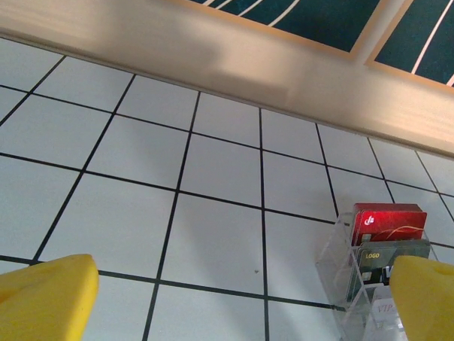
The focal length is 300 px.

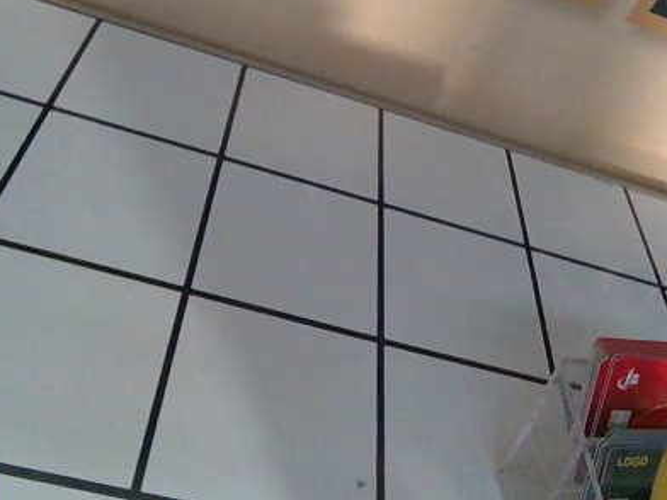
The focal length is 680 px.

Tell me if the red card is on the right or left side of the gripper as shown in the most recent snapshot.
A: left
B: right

B

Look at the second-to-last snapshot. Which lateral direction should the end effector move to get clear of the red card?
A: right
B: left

B

